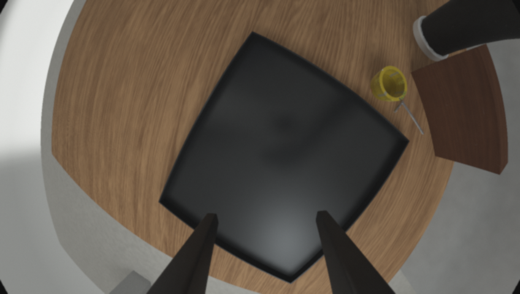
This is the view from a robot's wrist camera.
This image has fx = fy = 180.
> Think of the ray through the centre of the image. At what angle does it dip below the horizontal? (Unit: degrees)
80
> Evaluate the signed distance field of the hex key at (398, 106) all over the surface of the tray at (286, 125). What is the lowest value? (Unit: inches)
1
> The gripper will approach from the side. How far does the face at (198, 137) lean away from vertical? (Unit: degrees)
90
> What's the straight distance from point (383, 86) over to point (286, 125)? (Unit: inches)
6
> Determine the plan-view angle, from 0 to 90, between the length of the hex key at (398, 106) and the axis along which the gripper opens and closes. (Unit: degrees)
45
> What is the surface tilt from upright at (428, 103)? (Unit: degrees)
0
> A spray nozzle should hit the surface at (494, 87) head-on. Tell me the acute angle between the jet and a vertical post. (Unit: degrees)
2
